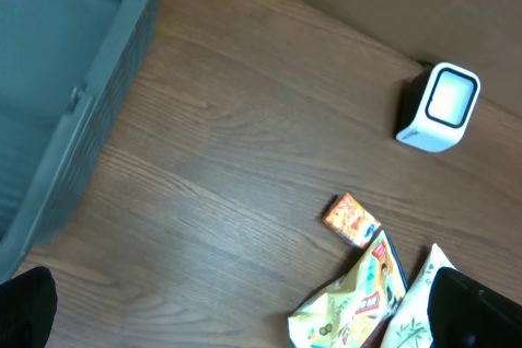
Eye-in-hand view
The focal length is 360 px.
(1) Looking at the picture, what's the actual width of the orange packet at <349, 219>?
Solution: Close to 52 millimetres.
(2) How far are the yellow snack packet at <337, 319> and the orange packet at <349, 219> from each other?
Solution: Roughly 140 millimetres.
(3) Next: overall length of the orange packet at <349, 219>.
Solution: About 75 millimetres.
